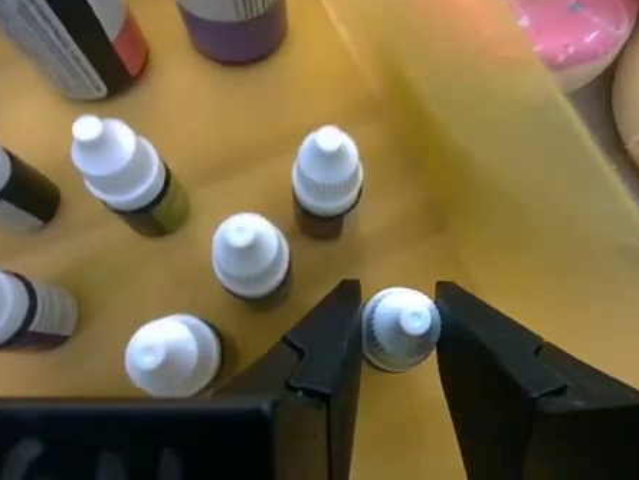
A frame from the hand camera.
<question>As viewed from the wrist camera, by how much is the small bottle at (131, 179) above or below the gripper's line? I need it in inches.</question>
<answer>Up by 1 in</answer>
<question>Work out how far left or right the white cap at (176, 348) is from the claw. I need it in inches.</question>
<answer>Left by 2 in</answer>
<question>With respect to the gripper, is the small bottle at (131, 179) located on the left or on the right?</question>
<answer>Left</answer>
